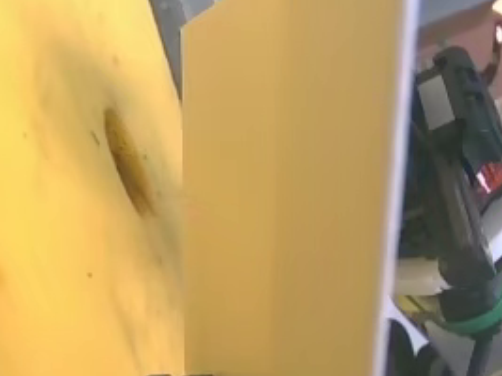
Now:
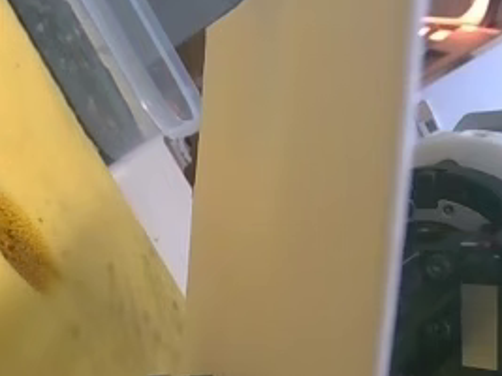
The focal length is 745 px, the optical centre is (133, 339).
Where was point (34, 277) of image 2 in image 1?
[135, 201]
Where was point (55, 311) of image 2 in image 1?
[147, 236]
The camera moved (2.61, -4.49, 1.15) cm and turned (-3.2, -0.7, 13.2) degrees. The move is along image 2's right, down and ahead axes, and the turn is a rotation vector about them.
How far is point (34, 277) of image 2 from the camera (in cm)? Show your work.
Match in image 1: (135, 201)
Lens distortion: small
Corrected for the turn = (135, 201) rotated by (3.2, 0.7, -13.2) degrees = (107, 160)
Disparity in y = 160 − 277 = -117 px
Pixels from centre = 160 − 339 = -179 px
Depth = (focal length × move down − pixels from centre × move ahead) ÷ disparity = (745 × (-4.49) − (-179) × 1.15) ÷ (-117) = (-3345.05 − (-205.85)) ÷ (-117) = -3139.2 ÷ (-117) = 26.8 cm
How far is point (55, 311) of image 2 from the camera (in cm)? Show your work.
Match in image 1: (147, 236)
Lens distortion: small
Corrected for the turn = (147, 236) rotated by (3.2, 0.7, -13.2) degrees = (127, 192)
Disparity in y = 192 − 311 = -119 px
Pixels from centre = 192 − 339 = -147 px
Depth = (focal length × move down − pixels from centre × move ahead) ÷ disparity = (745 × (-4.49) − (-147) × 1.15) ÷ (-119) = (-3345.05 − (-169.05)) ÷ (-119) = -3176 ÷ (-119) = 26.7 cm
